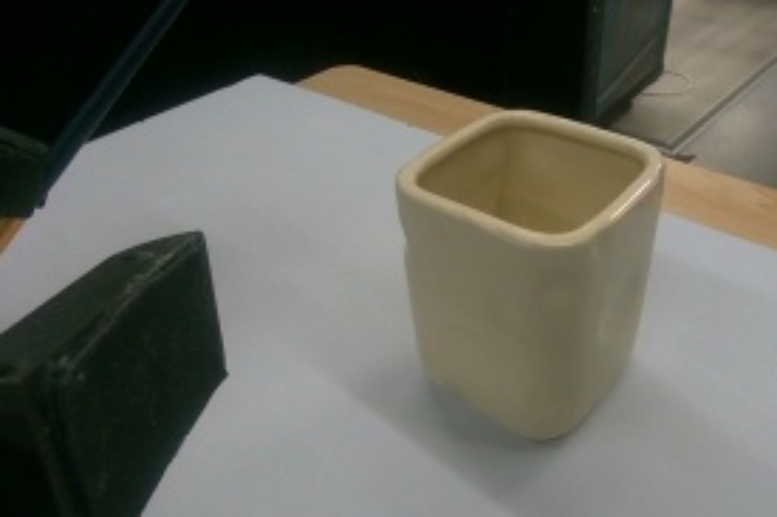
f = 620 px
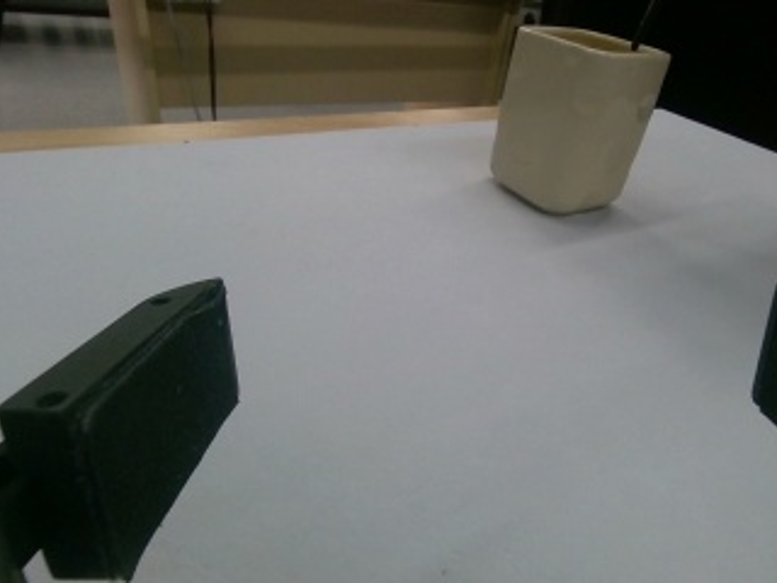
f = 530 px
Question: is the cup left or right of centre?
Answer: right

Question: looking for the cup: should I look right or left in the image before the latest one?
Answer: right

